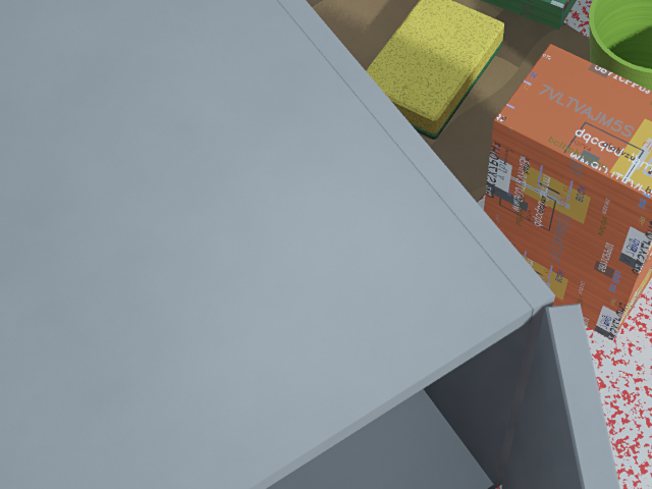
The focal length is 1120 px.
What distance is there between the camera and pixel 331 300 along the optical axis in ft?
1.513

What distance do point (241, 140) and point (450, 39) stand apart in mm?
342

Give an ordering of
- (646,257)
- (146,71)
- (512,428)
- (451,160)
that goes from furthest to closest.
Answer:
(451,160) > (646,257) > (512,428) > (146,71)

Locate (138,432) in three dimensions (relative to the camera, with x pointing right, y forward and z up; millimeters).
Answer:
(-73, 439, -73)

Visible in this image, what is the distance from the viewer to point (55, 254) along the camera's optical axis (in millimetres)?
480

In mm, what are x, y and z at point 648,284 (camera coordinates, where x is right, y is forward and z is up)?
(209, 731, -26)

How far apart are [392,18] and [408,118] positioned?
0.102m

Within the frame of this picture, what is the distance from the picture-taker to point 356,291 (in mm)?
462

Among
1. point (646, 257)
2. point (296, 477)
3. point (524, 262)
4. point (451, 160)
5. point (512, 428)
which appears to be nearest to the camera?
point (524, 262)

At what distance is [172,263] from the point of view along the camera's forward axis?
47.4cm

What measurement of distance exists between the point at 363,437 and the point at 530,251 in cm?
15.2

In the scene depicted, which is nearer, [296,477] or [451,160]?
[296,477]

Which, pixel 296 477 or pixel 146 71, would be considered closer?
pixel 146 71

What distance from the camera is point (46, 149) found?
507 mm

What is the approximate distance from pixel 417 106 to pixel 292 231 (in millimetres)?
322

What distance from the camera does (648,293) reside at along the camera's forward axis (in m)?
0.728

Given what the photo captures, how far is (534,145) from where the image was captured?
0.595m

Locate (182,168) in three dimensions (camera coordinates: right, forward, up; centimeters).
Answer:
(-6.3, 49.7, 3.4)

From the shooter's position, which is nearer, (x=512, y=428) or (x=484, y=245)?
(x=484, y=245)

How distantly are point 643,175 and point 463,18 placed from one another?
27.6 centimetres

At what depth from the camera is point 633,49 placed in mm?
798

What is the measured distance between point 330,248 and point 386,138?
60 millimetres

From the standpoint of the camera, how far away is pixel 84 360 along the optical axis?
45.5 cm
